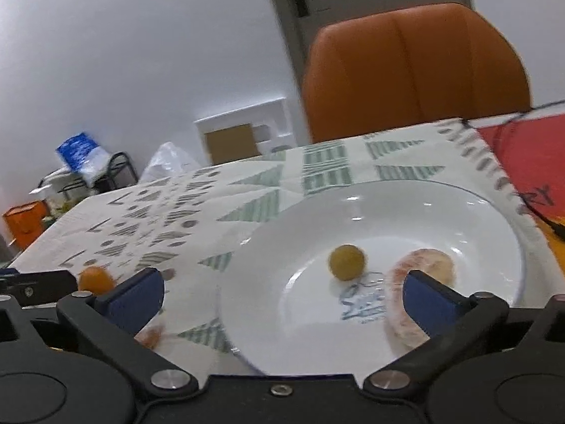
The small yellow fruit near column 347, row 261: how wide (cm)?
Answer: 2.8 cm
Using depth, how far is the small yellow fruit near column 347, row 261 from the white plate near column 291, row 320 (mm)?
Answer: 59 mm
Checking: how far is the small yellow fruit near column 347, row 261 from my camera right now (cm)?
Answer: 26.9 cm
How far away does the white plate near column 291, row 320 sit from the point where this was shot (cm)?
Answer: 25.5 cm
